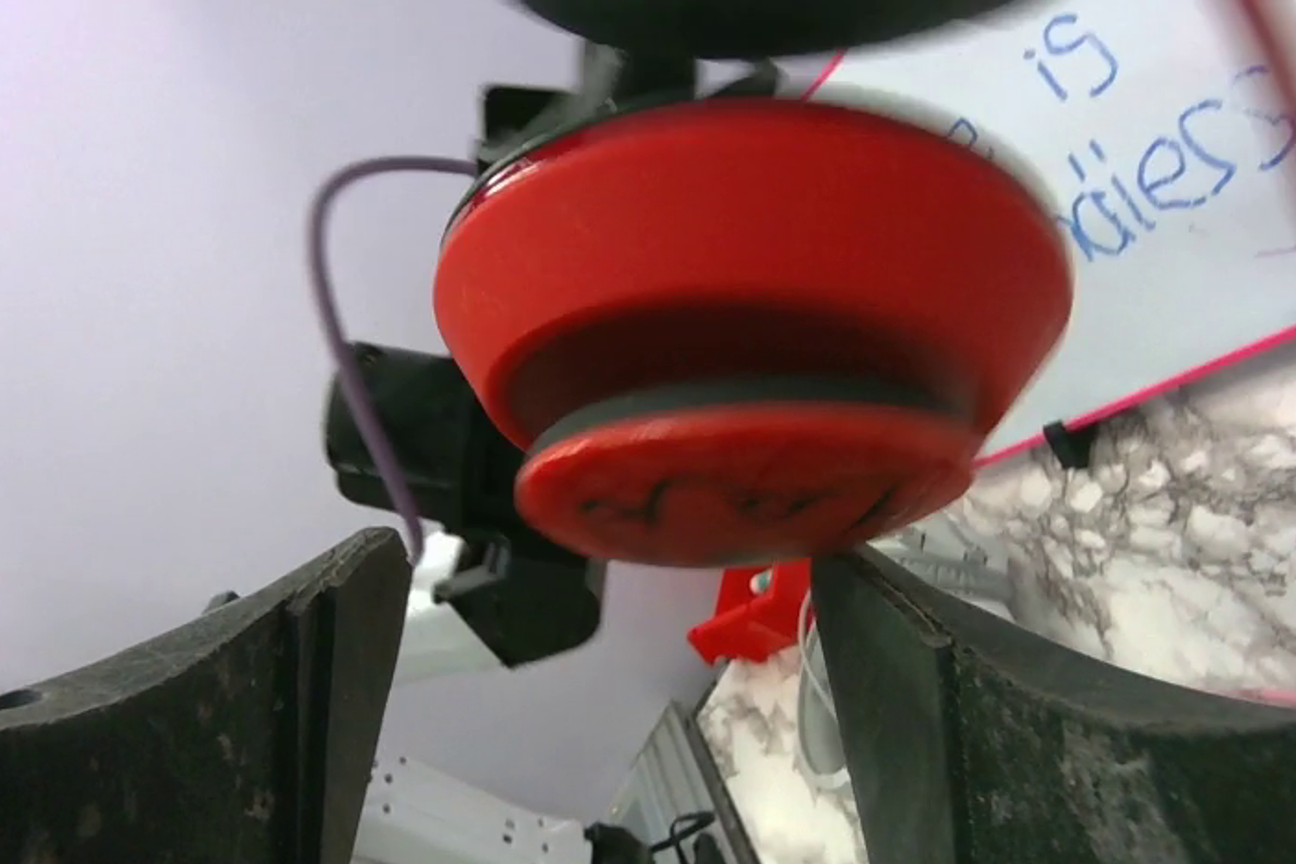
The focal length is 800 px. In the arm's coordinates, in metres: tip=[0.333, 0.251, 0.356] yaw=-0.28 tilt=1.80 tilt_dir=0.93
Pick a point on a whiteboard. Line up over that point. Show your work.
Whiteboard: pixel (1099, 84)
Going straight down, the gripper lands: right of the image
Gap right in the image: about 0.198 m (measured in the arm's xy plane; from this camera angle, the point appears left of the landing spot)
Gap up in the image: about 0.345 m
Image right, in the arm's axes = (cos(yaw), sin(yaw)) = (cos(-0.28), sin(-0.28)) = (0.961, -0.276)
Image up, in the arm's axes = (-sin(yaw), cos(yaw)) = (0.276, 0.961)
Move = gap right * image right + gap up * image up = 0.198 * (0.961, -0.276) + 0.345 * (0.276, 0.961) = (0.285, 0.277) m
Target = tip + move = (0.333, 0.251) + (0.285, 0.277) = (0.618, 0.528) m
Length of the move = sqrt(0.285^2 + 0.277^2) = 0.397 m
Lined up already (within 0.02 m)? 0.397 >= 0.02, so no
